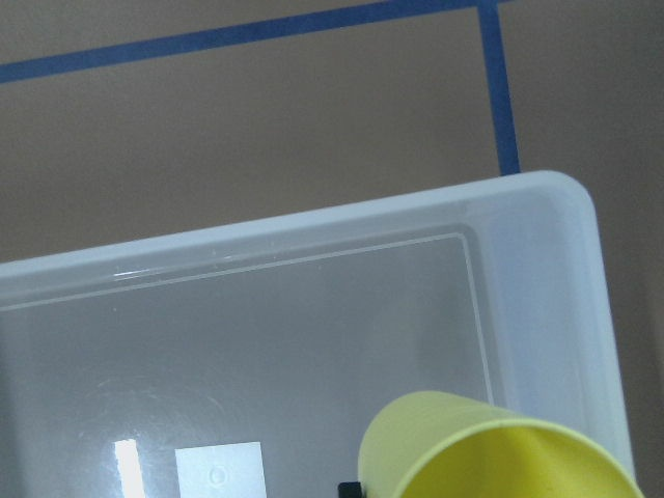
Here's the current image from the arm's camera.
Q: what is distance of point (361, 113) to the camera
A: About 24.3 centimetres.
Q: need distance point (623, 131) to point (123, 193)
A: About 25.3 centimetres.
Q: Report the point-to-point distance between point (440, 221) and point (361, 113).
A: About 6.7 centimetres.
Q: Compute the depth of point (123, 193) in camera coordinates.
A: About 25.0 centimetres.
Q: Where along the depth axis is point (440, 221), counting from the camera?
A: About 23.9 centimetres.
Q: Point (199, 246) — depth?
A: About 15.0 centimetres.
